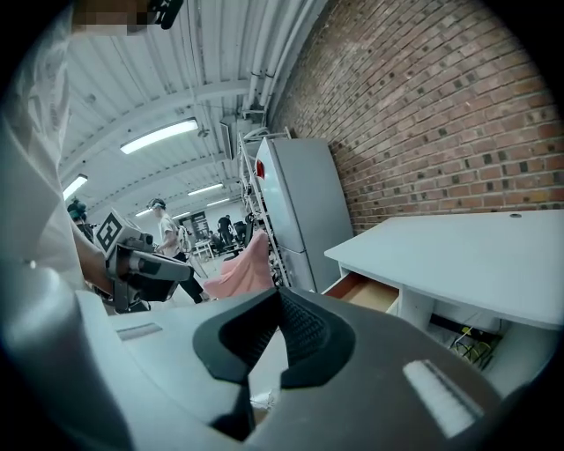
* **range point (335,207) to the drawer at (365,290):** 64.9 centimeters.
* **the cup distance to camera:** Not in this picture.
